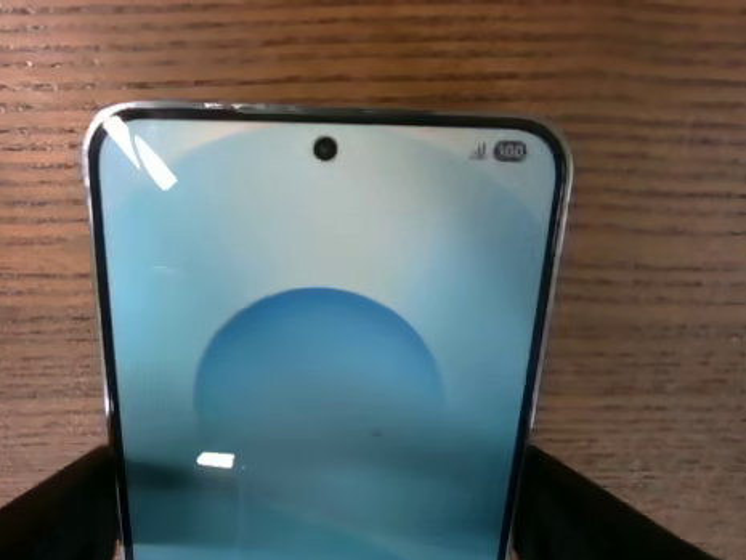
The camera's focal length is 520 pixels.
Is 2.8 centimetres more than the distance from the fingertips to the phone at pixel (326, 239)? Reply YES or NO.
NO
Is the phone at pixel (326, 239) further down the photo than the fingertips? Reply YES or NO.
NO
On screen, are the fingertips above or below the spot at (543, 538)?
above
